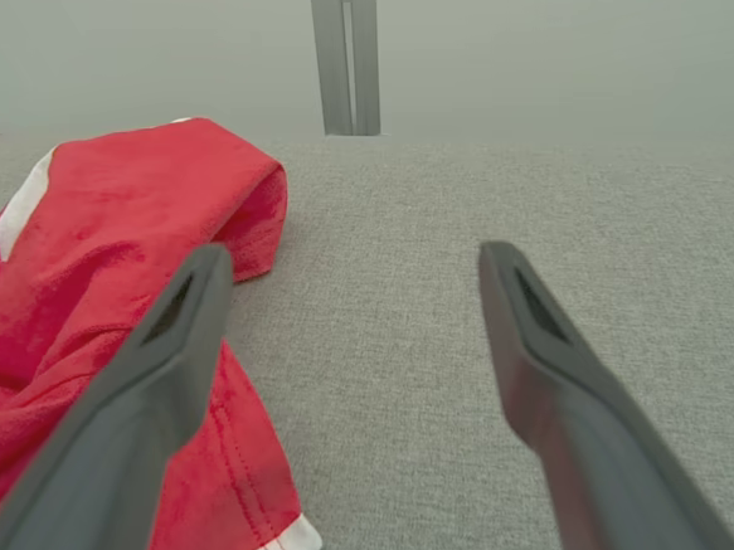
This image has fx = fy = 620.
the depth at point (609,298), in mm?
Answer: 303 mm.
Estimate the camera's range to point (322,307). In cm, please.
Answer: 30.3 cm.
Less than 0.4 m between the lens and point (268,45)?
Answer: No.
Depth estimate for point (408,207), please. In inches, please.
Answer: 14.9 in.
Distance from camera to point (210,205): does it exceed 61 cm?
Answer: No.
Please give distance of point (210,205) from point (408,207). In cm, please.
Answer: 14.3 cm.
